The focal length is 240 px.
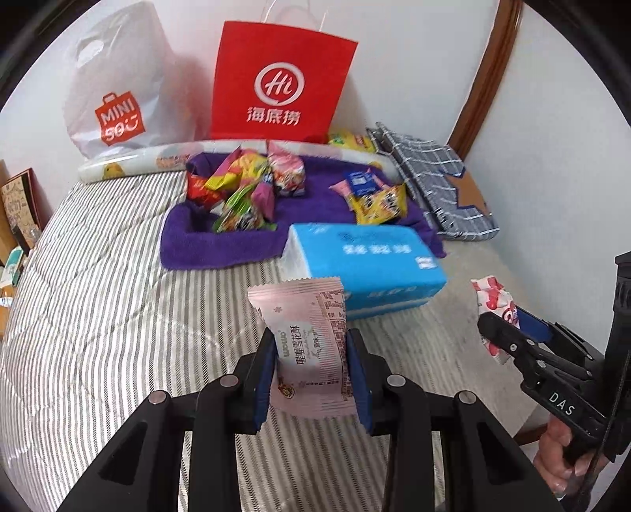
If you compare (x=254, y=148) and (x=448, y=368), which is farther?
(x=254, y=148)

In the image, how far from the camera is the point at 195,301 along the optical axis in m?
0.212

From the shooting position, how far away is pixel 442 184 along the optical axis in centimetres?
47.3

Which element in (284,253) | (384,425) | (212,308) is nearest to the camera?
(384,425)

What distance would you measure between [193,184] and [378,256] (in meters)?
0.232

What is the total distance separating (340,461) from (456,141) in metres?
0.831

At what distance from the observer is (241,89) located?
31.3cm

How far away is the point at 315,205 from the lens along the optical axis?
347mm

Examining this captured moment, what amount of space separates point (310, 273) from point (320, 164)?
0.288m

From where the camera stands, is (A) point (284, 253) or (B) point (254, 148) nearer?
(A) point (284, 253)

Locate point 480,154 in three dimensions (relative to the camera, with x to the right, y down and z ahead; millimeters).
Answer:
(516, -363, 540)

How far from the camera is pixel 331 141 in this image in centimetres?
45.4

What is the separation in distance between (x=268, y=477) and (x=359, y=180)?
15.17 inches

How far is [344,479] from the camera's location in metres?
0.138

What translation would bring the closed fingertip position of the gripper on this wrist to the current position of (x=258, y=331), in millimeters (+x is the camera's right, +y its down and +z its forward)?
(-47, 16, 78)

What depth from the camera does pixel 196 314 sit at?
204mm

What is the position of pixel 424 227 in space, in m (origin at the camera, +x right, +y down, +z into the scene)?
(0.168, -0.069, 0.331)

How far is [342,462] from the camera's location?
0.148m

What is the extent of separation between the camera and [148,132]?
11.13 inches

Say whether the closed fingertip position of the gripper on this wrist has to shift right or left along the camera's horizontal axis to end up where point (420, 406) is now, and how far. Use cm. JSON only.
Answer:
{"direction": "right", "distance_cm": 3.3}

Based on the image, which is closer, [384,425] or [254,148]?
[384,425]

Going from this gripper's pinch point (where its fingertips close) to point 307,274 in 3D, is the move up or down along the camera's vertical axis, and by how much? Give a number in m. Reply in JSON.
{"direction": "up", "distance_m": 0.034}

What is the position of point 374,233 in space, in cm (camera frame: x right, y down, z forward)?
(6.4, -4.1, 24.0)

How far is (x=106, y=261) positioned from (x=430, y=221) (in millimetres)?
503

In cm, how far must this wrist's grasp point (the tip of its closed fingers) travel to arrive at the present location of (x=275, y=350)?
3.0

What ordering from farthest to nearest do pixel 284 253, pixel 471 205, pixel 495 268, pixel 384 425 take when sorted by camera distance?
pixel 471 205 > pixel 495 268 > pixel 284 253 > pixel 384 425
